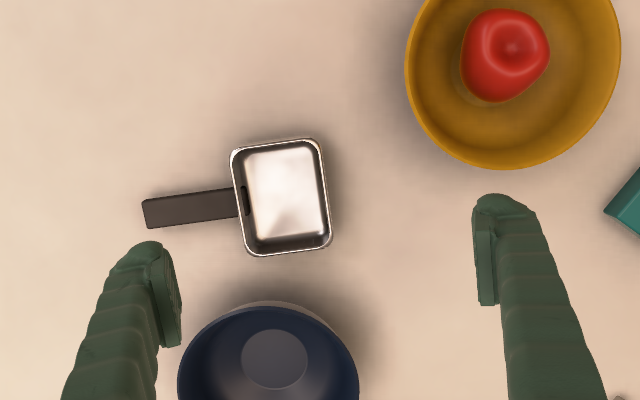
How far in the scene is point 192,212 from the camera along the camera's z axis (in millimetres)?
320

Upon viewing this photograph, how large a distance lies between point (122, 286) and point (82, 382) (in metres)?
0.07

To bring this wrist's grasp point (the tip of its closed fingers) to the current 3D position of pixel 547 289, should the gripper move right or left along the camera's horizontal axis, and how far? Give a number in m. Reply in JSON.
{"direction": "right", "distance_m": 0.063}

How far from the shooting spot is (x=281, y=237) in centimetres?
33.4

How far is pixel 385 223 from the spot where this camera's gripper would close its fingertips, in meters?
0.11

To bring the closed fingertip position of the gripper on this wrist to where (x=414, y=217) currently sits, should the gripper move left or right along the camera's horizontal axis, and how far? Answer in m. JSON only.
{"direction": "right", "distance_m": 0.064}

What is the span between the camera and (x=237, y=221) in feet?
1.10

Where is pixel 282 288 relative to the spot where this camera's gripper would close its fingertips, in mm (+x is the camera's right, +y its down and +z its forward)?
(-29, 36, 114)

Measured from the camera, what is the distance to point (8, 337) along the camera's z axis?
357 millimetres

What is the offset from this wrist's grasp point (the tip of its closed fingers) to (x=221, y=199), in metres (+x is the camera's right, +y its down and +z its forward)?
(-0.067, -0.028, 0.086)

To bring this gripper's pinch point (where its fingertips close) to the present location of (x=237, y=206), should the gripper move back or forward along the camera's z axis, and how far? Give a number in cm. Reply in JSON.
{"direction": "forward", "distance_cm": 7.8}

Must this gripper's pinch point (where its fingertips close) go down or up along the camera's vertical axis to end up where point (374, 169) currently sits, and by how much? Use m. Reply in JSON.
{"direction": "up", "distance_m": 0.048}

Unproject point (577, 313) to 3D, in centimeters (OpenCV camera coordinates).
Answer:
(18.7, 8.2, 34.7)

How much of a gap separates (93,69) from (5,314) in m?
0.19

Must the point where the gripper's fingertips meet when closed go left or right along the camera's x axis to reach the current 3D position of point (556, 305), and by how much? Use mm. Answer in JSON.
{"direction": "right", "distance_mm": 62}

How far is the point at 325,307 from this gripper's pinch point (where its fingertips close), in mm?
127

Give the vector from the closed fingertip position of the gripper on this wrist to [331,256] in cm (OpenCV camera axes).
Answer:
(0.7, 1.3, 10.8)

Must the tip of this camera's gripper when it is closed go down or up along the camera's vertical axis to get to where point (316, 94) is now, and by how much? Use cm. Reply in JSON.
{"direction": "up", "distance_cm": 9.7}

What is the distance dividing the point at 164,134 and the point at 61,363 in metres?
0.19

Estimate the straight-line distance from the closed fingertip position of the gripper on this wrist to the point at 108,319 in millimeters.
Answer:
103
